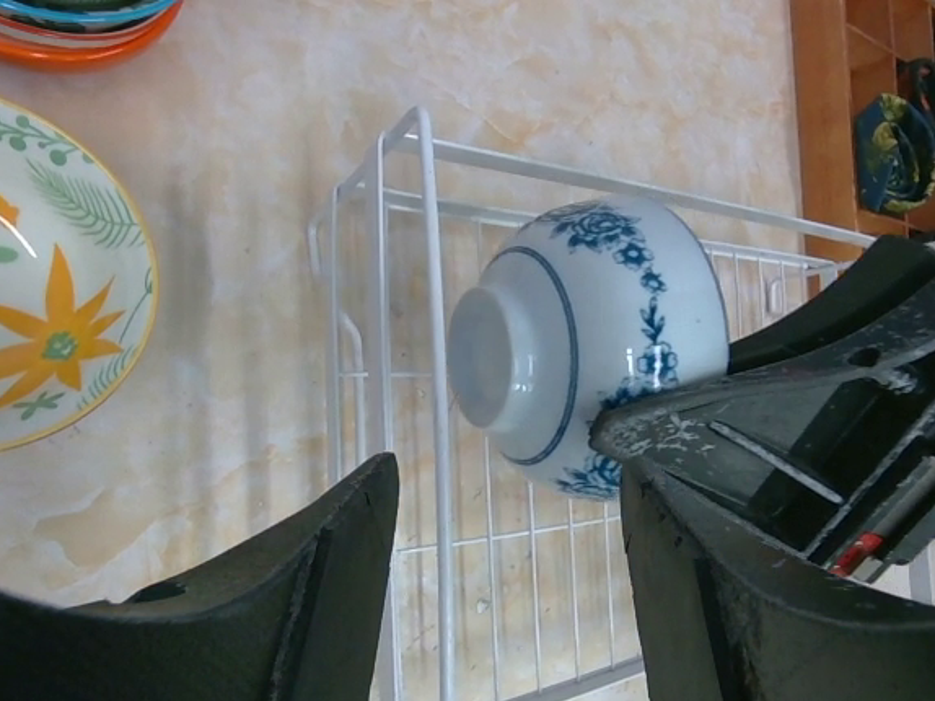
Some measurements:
Input: Which way must you shift to be aligned with the glazed bowl at pixel (x=593, y=313): left or right?
Output: Right, judging by the image.
Input: How far should I advance the hand so its fingertips are level with the green-and-yellow patterned bowl at pixel (x=65, y=253)?
Output: About 120 mm along the axis.
Input: Is it a move to the right to line the TCP up with the green-and-yellow patterned bowl at pixel (x=65, y=253)?
Output: no
Input: The dish rack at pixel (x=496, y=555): nearer than 400 mm to the end effector's fingertips?
Output: yes
